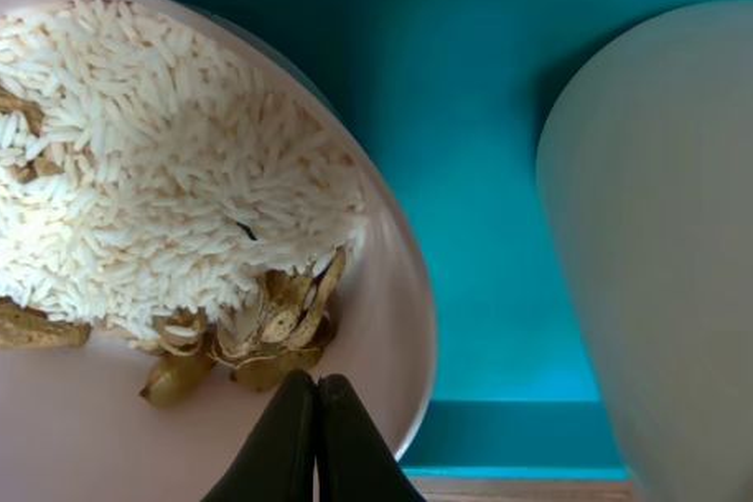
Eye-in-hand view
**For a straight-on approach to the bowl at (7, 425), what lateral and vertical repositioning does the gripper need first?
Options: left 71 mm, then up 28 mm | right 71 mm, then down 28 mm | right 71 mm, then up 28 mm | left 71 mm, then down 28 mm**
left 71 mm, then down 28 mm

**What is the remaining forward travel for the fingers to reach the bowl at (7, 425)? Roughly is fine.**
18 mm

